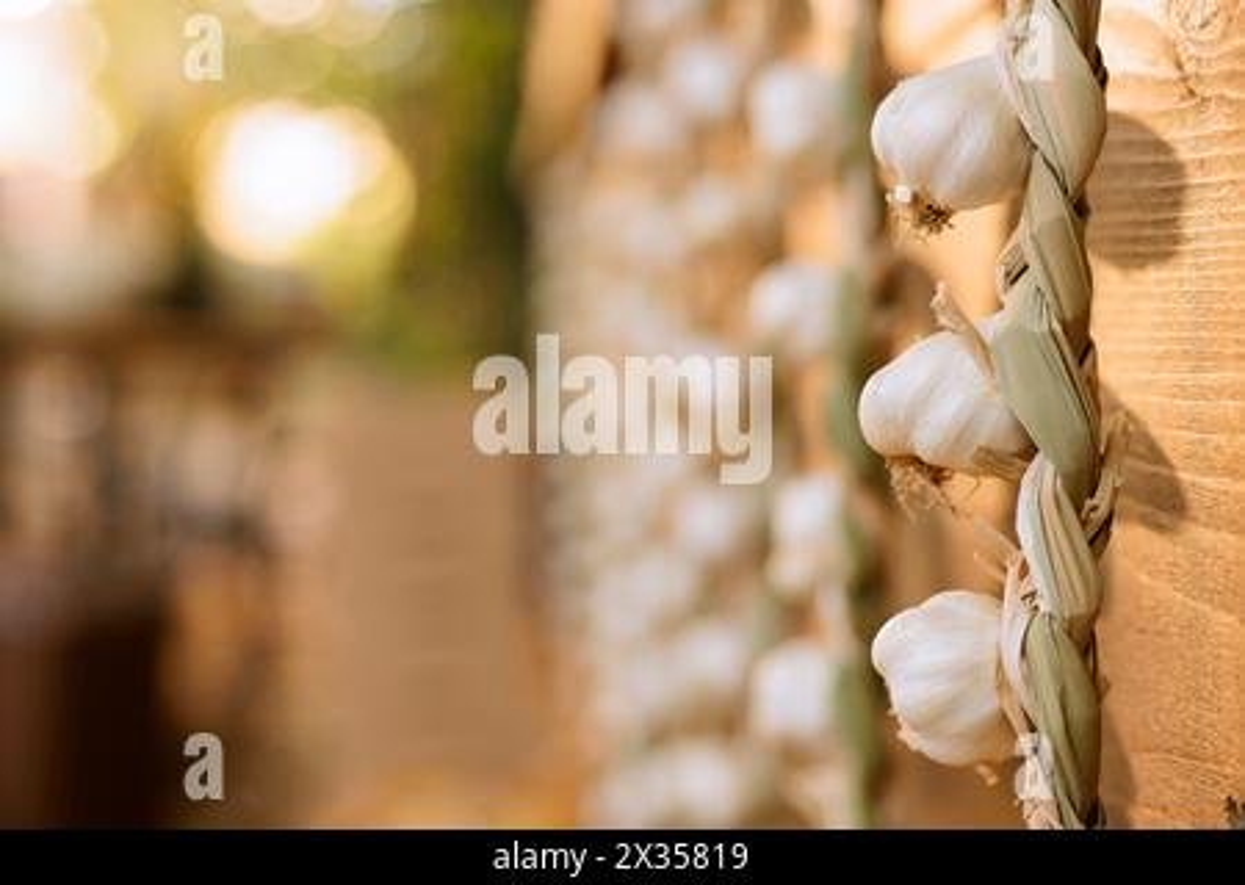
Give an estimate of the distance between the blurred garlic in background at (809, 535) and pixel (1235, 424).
roughly 0.321 metres
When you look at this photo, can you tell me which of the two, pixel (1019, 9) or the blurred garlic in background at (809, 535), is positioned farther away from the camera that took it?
the blurred garlic in background at (809, 535)
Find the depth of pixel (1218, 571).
roughly 0.776 metres
